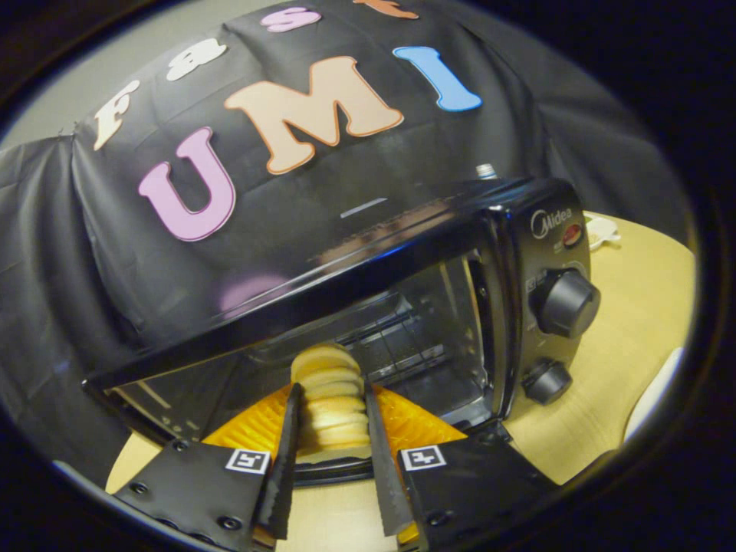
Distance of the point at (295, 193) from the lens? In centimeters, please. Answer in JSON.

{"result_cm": 51.7}

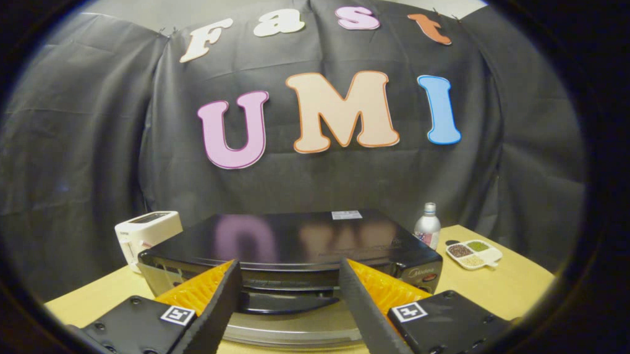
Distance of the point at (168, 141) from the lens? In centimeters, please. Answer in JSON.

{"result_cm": 65.4}

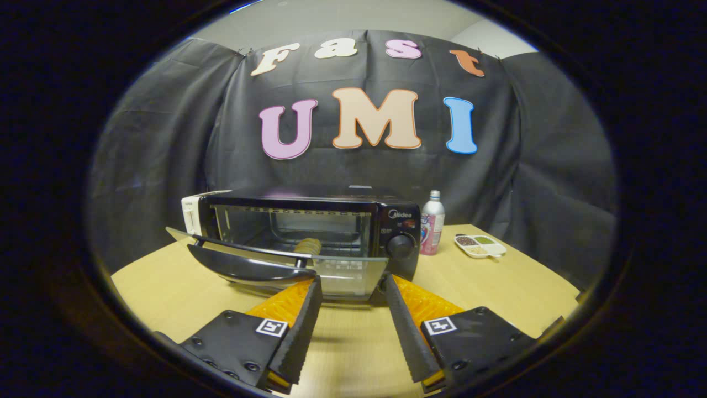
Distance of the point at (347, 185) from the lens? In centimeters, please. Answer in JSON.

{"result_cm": 70.6}

